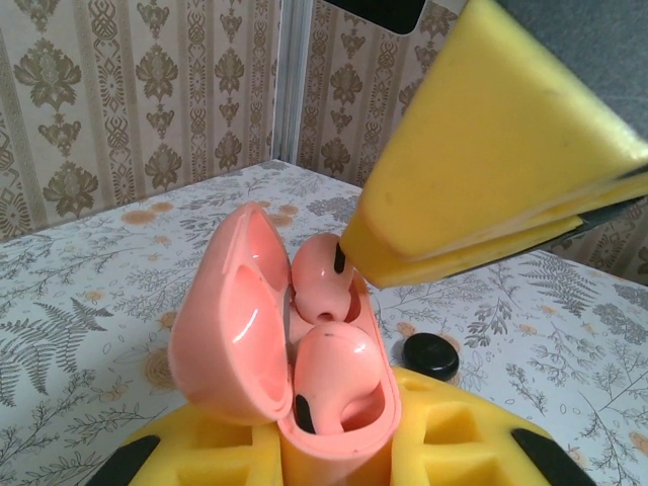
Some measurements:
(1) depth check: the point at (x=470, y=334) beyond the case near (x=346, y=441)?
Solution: yes
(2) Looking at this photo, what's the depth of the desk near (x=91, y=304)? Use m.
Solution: 0.357 m
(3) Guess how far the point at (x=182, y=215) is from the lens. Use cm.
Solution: 53.2 cm
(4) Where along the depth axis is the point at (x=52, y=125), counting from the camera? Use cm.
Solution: 45.6 cm
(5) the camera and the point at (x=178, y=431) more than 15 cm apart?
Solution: no
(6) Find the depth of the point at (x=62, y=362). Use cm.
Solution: 29.7 cm
